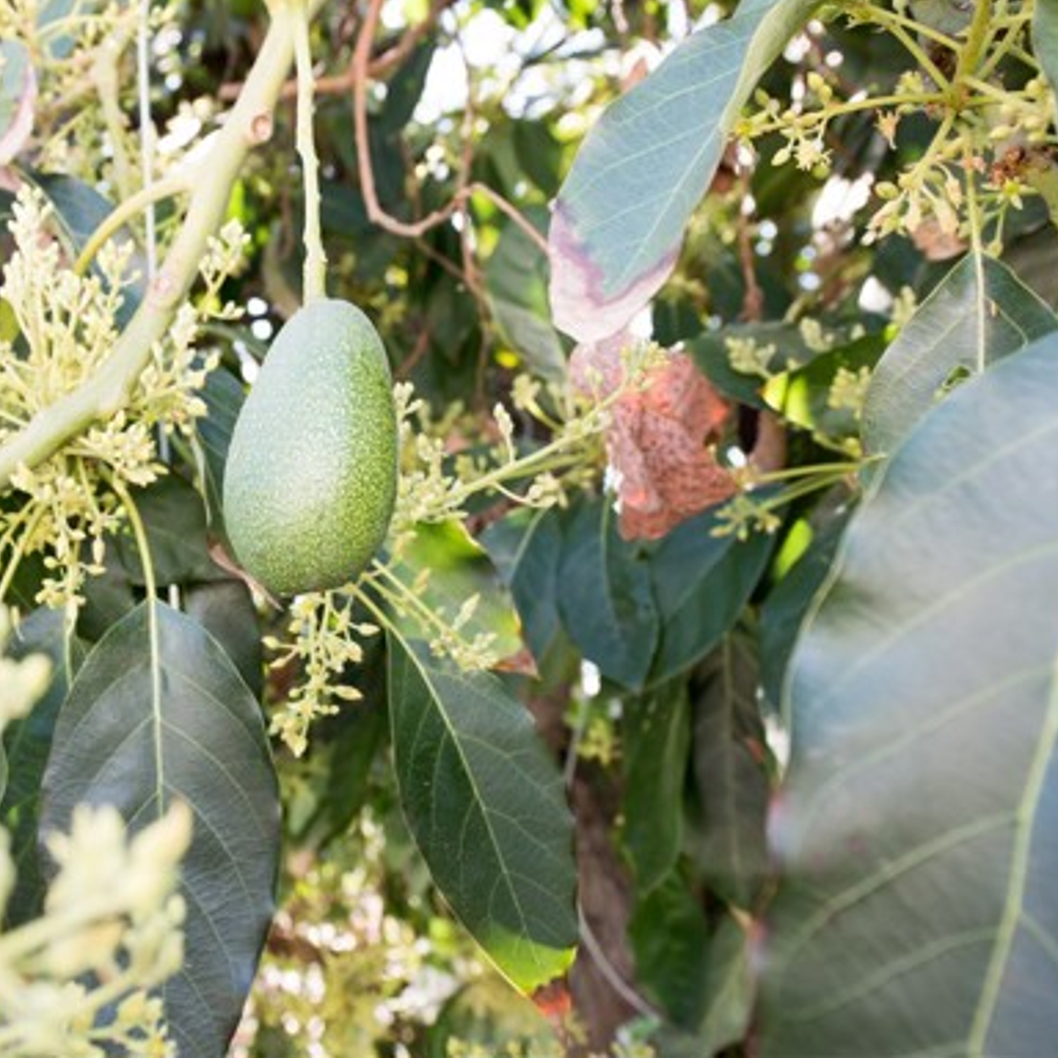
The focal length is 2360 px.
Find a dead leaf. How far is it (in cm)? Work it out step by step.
Location: (657, 439)
Edges: (624, 337), (684, 519)
Apparent size = √((684 - 624)² + (519 - 337)²) = 192 px
Physical size ≈ 7.6 cm
Distance = focal length × physical size / apparent size = 2360 × 7.6 / 192 = 93.4 cm
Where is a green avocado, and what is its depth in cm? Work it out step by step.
Location: (315, 455)
Edges: (293, 593), (340, 301)
Apparent size = √((340 - 293)² + (593 - 301)²) = 296 px
Physical size ≈ 8.7 cm
Distance = focal length × physical size / apparent size = 2360 × 8.7 / 296 = 69.4 cm
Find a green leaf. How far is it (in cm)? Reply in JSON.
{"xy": [676, 144], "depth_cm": 70.3}
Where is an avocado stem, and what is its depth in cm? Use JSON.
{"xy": [307, 141], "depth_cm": 74.8}
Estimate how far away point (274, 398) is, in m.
0.704
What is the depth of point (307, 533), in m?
0.688
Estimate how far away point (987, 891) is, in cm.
54.7
